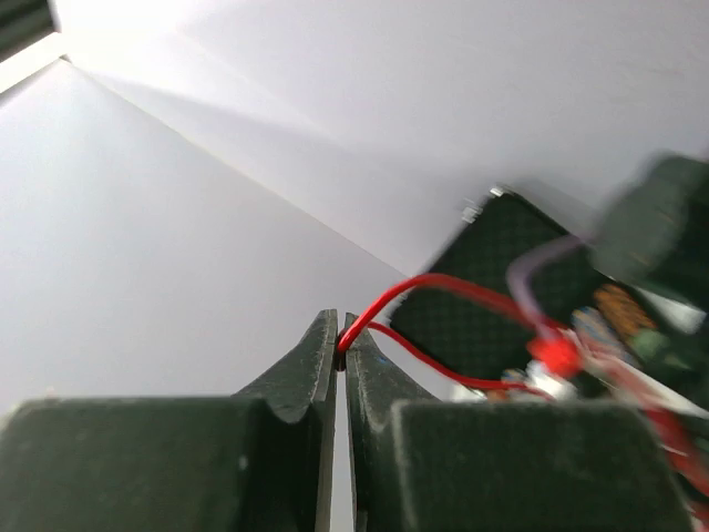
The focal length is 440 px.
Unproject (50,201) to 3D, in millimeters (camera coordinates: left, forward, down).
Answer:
(464, 675, -108)

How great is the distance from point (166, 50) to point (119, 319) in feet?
1.398

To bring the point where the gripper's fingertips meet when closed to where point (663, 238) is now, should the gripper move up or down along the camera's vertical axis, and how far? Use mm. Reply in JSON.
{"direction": "up", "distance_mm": 33}

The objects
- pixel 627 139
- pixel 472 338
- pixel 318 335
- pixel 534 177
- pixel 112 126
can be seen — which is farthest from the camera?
pixel 112 126

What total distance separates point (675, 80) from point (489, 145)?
228 millimetres

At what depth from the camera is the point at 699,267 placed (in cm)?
20.7

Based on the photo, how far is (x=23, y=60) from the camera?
84.98 inches

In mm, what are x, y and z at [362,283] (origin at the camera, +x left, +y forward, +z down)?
(-35, 905, 27)

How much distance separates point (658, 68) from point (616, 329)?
0.317 m

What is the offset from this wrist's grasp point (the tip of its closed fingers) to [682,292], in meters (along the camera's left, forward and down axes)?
(-0.172, 0.068, -0.007)

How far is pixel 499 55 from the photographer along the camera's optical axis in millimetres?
544

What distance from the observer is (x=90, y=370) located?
1.971 feet

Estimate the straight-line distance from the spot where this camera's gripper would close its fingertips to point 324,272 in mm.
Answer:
723

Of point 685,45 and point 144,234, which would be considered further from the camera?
point 144,234

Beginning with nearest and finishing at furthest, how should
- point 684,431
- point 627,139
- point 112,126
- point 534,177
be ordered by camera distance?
point 684,431
point 627,139
point 534,177
point 112,126

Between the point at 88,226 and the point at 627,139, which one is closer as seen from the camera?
the point at 627,139

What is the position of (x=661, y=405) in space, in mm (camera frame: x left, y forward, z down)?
(-159, 216, 68)

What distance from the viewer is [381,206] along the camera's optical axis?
2.705 feet

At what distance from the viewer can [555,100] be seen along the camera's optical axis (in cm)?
56.6

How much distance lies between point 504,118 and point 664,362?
0.366 metres

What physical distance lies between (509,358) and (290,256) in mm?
435

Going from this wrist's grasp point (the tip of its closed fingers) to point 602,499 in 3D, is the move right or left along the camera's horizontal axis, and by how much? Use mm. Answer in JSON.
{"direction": "right", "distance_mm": 19}

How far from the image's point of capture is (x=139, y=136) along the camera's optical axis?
79.9 centimetres

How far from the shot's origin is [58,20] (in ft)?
2.313

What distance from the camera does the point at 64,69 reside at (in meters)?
0.781

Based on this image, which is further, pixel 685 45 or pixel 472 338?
pixel 472 338

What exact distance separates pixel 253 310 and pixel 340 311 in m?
0.176
